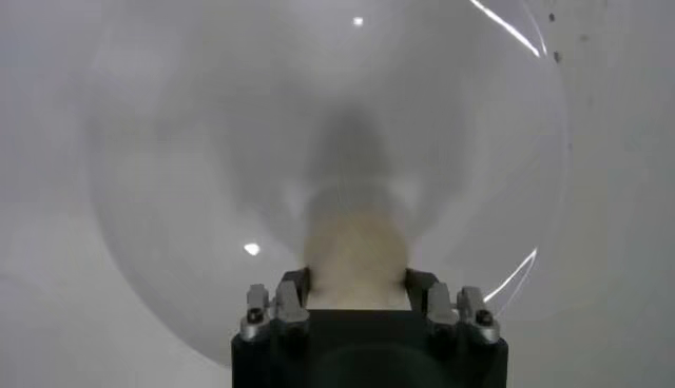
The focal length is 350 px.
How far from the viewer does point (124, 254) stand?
22.8 centimetres

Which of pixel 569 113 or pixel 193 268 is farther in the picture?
pixel 569 113

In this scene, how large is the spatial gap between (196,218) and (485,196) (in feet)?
0.673

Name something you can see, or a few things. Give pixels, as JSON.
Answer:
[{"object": "baozi", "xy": [358, 255]}]

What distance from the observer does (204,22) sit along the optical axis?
0.218 meters

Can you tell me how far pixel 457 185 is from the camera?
254 millimetres

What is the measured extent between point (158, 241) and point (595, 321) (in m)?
0.344

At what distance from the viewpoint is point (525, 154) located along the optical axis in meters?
0.253

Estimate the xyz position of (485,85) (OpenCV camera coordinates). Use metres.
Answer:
(0.102, -0.078, 0.244)

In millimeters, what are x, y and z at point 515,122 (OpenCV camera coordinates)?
(125, -52, 248)

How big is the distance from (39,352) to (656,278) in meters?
0.471

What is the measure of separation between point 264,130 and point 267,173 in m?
0.029

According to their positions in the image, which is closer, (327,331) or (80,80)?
(327,331)

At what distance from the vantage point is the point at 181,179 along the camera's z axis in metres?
0.227

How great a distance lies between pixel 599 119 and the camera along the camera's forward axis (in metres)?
0.270

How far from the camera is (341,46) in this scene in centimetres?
23.5

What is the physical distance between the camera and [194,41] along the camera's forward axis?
219 millimetres

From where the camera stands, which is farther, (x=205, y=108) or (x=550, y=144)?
(x=550, y=144)
